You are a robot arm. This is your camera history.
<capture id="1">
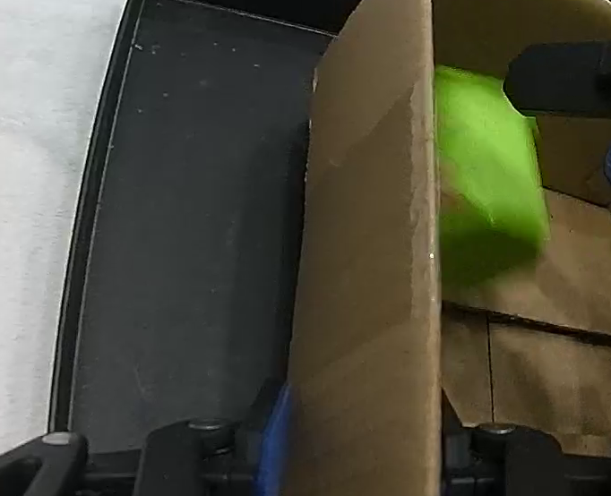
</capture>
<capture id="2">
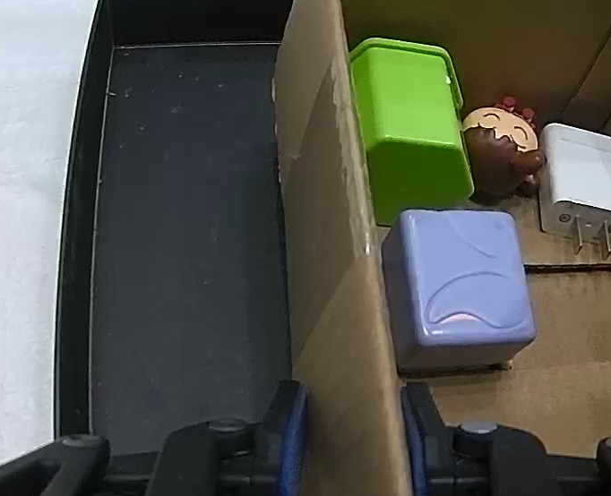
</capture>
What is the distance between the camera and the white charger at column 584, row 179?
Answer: 0.255 metres
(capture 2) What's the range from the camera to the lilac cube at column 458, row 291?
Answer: 0.193 metres
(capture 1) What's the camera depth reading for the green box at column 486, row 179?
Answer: 0.198 metres
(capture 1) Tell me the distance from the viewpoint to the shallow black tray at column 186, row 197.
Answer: 0.230 metres
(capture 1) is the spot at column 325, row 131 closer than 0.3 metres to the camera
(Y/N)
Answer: Y
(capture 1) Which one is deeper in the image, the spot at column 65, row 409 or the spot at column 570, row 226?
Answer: the spot at column 570, row 226
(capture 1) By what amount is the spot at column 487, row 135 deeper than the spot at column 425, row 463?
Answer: 0.101 metres
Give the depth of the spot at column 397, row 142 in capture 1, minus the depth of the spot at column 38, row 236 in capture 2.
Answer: -0.093 metres
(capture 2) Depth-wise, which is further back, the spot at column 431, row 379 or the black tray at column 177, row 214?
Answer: the black tray at column 177, row 214
